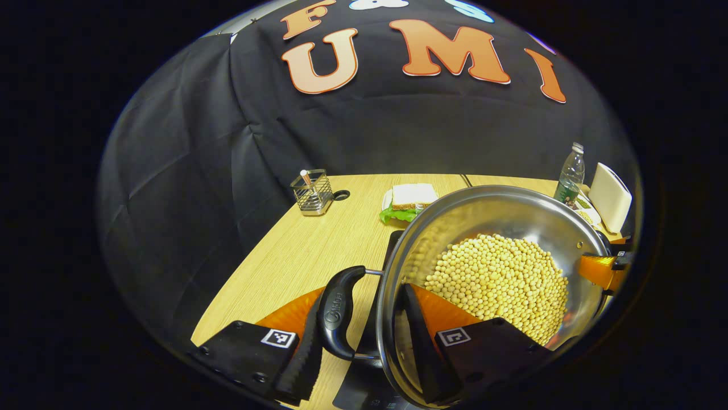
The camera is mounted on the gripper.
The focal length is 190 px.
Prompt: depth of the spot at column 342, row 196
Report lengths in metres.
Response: about 0.591 metres

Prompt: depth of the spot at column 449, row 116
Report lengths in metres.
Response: about 0.455 metres

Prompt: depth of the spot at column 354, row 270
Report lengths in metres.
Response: about 0.137 metres

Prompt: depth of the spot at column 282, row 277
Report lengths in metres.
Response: about 0.341 metres

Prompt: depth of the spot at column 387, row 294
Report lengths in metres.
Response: about 0.103 metres

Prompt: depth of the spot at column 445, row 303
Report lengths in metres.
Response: about 0.093 metres

